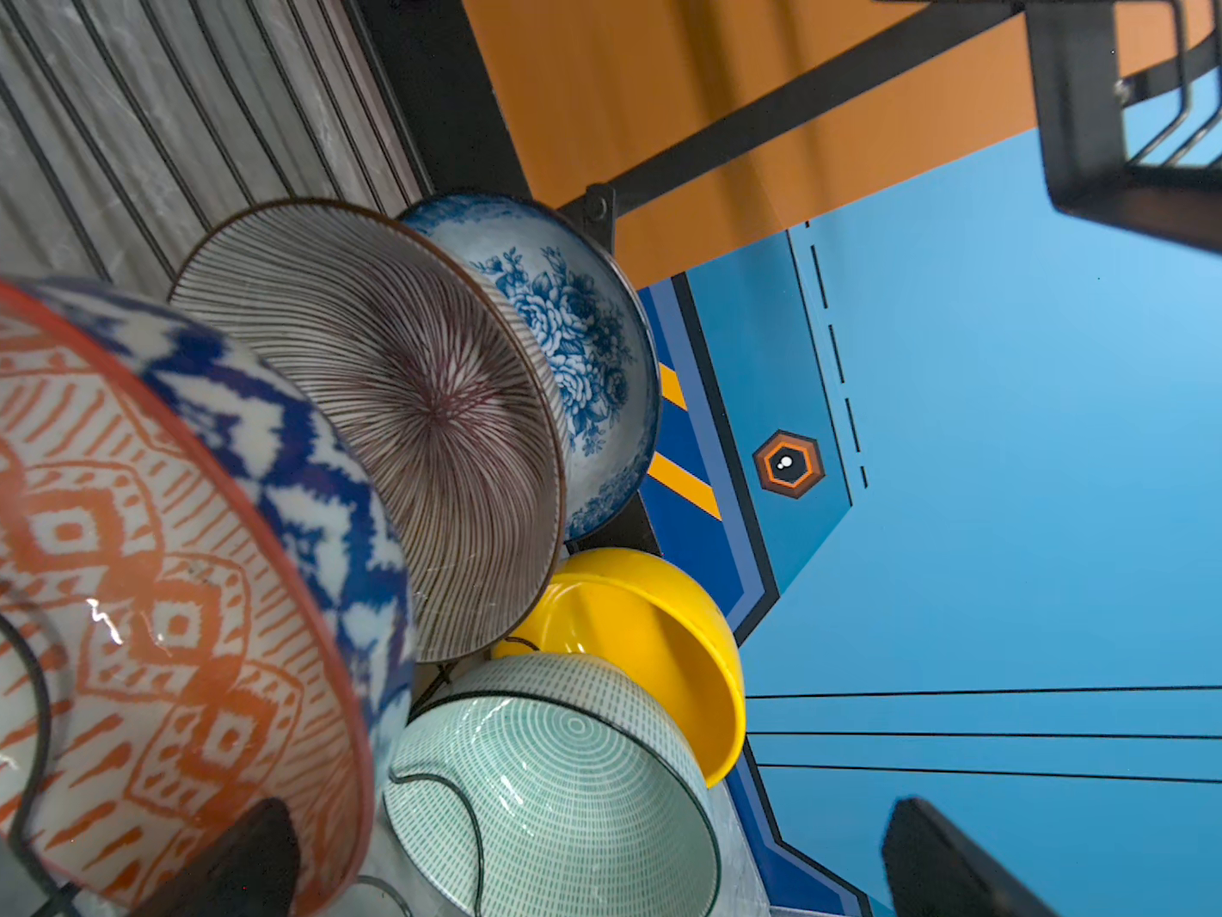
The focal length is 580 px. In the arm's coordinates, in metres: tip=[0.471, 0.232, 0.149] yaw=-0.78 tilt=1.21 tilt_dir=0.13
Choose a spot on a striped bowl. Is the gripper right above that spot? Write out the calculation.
Striped bowl: pixel (402, 402)
Spot straight below the gripper: (171, 793)
Error right in the picture ≈ 0.022 m
Error up in the picture ≈ 0.112 m
Picture right, in the arm's axes = (cos(yaw), sin(yaw)) = (cos(-0.78), sin(-0.78)) = (0.711, -0.703)
Picture up, in the arm's axes = (-sin(yaw), cos(yaw)) = (0.703, 0.711)
Move = error right × picture right + error up × picture up = 0.022 × (0.711, -0.703) + 0.112 × (0.703, 0.711) = (0.094, 0.064) m
Target = tip + move = (0.471, 0.232) + (0.094, 0.064) = (0.565, 0.296) m
Length of the move = √(0.094² + 0.064²) = 0.114 m
Lined up (within 0.02 m)? 0.114 ≥ 0.02, so no
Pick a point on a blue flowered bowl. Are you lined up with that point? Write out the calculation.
Blue flowered bowl: pixel (579, 359)
Spot straight below the gripper: (171, 793)
Error right in the picture ≈ 0.079 m
Error up in the picture ≈ 0.148 m
Picture right, in the arm's axes = (cos(yaw), sin(yaw)) = (cos(-0.78), sin(-0.78)) = (0.711, -0.703)
Picture up, in the arm's axes = (-sin(yaw), cos(yaw)) = (0.703, 0.711)
Move = error right × picture right + error up × picture up = 0.079 × (0.711, -0.703) + 0.148 × (0.703, 0.711) = (0.160, 0.050) m
Target = tip + move = (0.471, 0.232) + (0.160, 0.050) = (0.631, 0.282) m
Length of the move = √(0.160² + 0.050²) = 0.168 m
Lined up (within 0.02 m)? 0.168 ≥ 0.02, so no
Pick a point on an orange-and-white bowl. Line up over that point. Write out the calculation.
Orange-and-white bowl: pixel (20, 552)
Spot straight below the gripper: (171, 793)
Error right in the picture ≈ -0.053 m
Error up in the picture ≈ 0.048 m
Picture right, in the arm's axes = (cos(yaw), sin(yaw)) = (cos(-0.78), sin(-0.78)) = (0.711, -0.703)
Picture up, in the arm's axes = (-sin(yaw), cos(yaw)) = (0.703, 0.711)
Move = error right × picture right + error up × picture up = -0.053 × (0.711, -0.703) + 0.048 × (0.703, 0.711) = (-0.004, 0.071) m
Target = tip + move = (0.471, 0.232) + (-0.004, 0.071) = (0.467, 0.303) m
Length of the move = √((-0.004)² + 0.071²) = 0.071 m
Lined up to begin with (within 0.02 m)? 0.071 ≥ 0.02, so no
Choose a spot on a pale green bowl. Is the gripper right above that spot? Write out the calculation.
Pale green bowl: pixel (561, 806)
Spot straight below the gripper: (171, 793)
Error right in the picture ≈ 0.126 m
Error up in the picture ≈ -0.012 m
Picture right, in the arm's axes = (cos(yaw), sin(yaw)) = (cos(-0.78), sin(-0.78)) = (0.711, -0.703)
Picture up, in the arm's axes = (-sin(yaw), cos(yaw)) = (0.703, 0.711)
Move = error right × picture right + error up × picture up = 0.126 × (0.711, -0.703) + (-0.012) × (0.703, 0.711) = (0.081, -0.097) m
Target = tip + move = (0.471, 0.232) + (0.081, -0.097) = (0.552, 0.135) m
Length of the move = √(0.081² + (-0.097)²) = 0.126 m
Lined up (within 0.02 m)? 0.126 ≥ 0.02, so no
